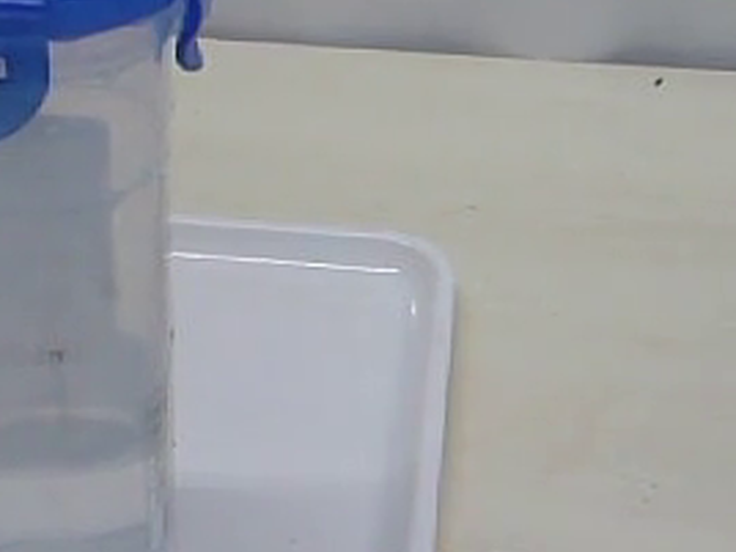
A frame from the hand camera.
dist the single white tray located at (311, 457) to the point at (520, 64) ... 346 millimeters
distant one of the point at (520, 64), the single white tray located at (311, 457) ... The point at (520, 64)
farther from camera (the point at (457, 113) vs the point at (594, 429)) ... The point at (457, 113)
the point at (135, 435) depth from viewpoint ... 350 millimeters
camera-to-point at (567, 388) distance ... 479 millimeters
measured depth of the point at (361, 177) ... 612 millimeters
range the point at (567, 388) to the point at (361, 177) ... 174 millimeters
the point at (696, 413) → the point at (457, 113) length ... 250 millimeters
